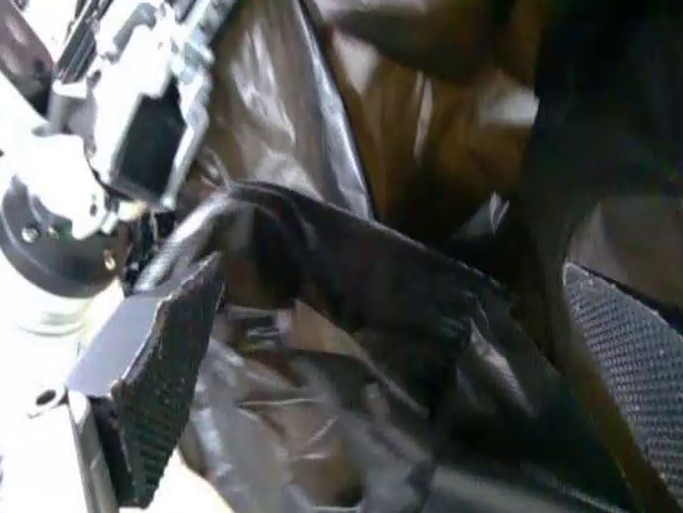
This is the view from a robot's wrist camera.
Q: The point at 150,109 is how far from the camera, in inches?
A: Approx. 6.9 inches.
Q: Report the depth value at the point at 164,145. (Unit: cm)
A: Approx. 18.5 centimeters.
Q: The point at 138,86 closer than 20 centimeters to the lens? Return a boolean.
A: True
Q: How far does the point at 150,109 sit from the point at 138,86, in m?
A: Approx. 0.009 meters.
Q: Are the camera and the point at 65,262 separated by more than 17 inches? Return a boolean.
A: False
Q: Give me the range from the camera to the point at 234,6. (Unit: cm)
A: Approx. 18.2 centimeters.
